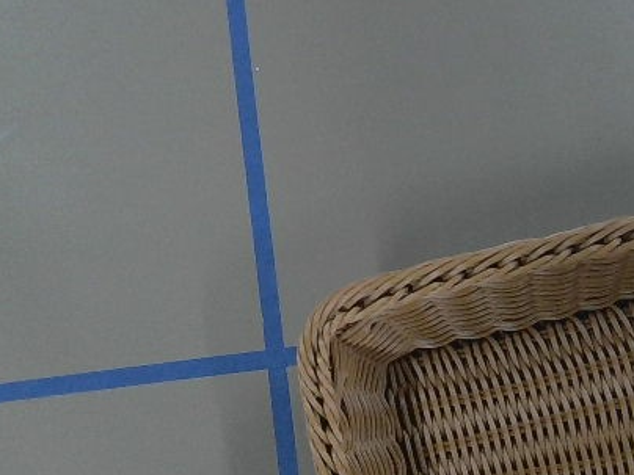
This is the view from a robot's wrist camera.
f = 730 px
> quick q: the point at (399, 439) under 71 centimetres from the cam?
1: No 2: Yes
2
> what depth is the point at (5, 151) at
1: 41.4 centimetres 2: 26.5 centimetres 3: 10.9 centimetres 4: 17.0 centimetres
1
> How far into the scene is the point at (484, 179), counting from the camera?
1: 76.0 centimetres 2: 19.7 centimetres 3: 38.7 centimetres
3
